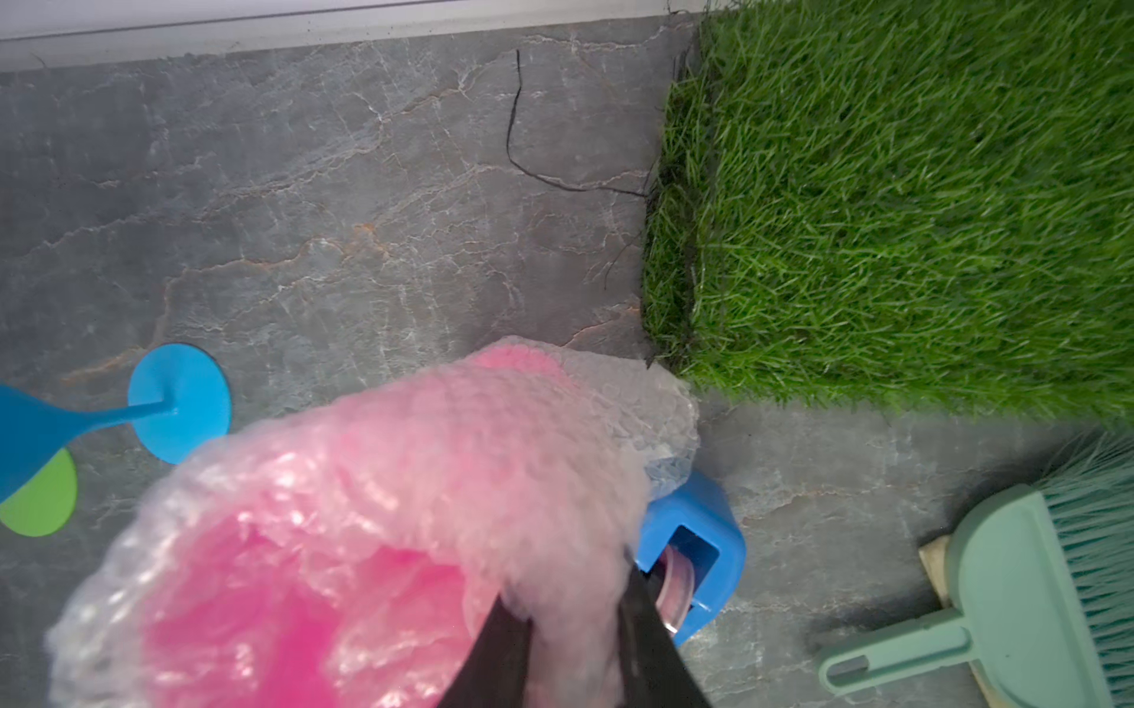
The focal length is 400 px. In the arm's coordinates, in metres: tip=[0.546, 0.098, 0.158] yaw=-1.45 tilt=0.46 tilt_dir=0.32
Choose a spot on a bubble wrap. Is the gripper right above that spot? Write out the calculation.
Bubble wrap: pixel (309, 566)
Where the gripper would land: (572, 571)
Gap right in the picture ≈ -0.057 m
Gap up in the picture ≈ 0.005 m
Picture right, in the arm's axes = (cos(yaw), sin(yaw)) = (cos(-1.45), sin(-1.45)) = (0.121, -0.993)
Picture up, in the arm's axes = (-sin(yaw), cos(yaw)) = (0.993, 0.121)
Move = gap right × picture right + gap up × picture up = -0.057 × (0.121, -0.993) + 0.005 × (0.993, 0.121) = (-0.002, 0.057) m
Goal = tip + move = (0.546, 0.098) + (-0.002, 0.057) = (0.544, 0.155) m
Distance to move = √((-0.002)² + 0.057²) = 0.057 m
Lined up (within 0.02 m)? 0.057 ≥ 0.02, so no
